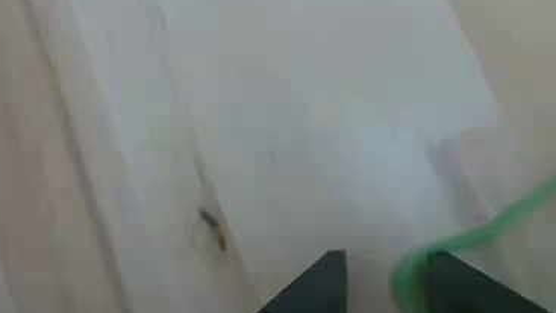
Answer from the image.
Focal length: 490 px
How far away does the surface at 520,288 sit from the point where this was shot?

10.7 centimetres

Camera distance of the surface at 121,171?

12.6 centimetres

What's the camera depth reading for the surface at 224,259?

11.7 centimetres

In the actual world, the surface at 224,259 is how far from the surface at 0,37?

8.3 centimetres

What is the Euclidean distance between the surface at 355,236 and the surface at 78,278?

6.6 centimetres

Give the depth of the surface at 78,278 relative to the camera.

12.1 centimetres

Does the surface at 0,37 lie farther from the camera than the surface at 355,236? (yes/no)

yes

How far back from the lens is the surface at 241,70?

12.8 centimetres

